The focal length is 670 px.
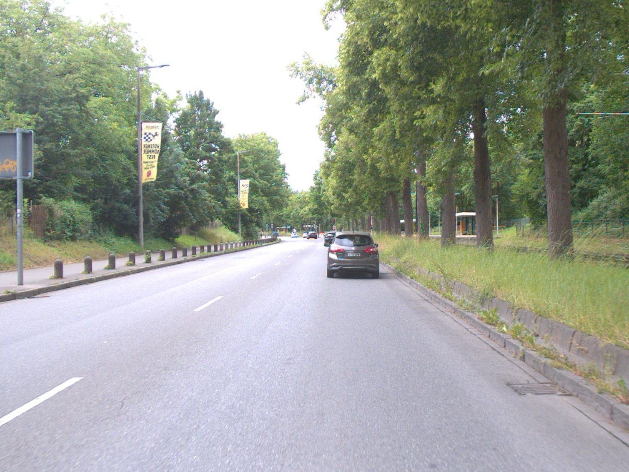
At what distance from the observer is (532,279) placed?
34.5 feet

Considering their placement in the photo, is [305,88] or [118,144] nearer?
[305,88]

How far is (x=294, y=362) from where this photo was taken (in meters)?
7.94

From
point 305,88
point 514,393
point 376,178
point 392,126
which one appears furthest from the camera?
point 376,178

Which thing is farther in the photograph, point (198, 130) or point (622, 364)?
point (198, 130)

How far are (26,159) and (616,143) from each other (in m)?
36.7

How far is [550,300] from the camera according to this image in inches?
363

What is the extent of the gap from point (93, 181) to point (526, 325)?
35.2 m

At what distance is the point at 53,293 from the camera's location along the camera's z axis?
58.1 ft

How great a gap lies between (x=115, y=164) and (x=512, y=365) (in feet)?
119

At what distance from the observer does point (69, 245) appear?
107 ft

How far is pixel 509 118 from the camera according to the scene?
22.1 meters

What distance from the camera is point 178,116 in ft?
214

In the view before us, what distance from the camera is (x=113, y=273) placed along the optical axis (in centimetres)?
2379

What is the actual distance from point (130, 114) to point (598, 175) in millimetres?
35898

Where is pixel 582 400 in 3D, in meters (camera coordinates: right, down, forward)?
(2.52, 1.48, 6.24)

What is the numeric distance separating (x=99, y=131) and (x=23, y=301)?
2431cm

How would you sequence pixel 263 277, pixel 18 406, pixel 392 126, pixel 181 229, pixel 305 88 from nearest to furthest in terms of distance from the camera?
pixel 18 406 < pixel 263 277 < pixel 392 126 < pixel 305 88 < pixel 181 229

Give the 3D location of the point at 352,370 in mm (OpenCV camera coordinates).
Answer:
(429, 1434, 7498)

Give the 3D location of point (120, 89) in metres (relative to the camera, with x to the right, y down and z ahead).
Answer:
(-11.84, -8.57, 41.84)

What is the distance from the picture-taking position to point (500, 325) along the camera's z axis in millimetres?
10085

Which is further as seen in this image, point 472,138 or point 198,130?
point 198,130

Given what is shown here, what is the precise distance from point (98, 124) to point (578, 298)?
35635 mm
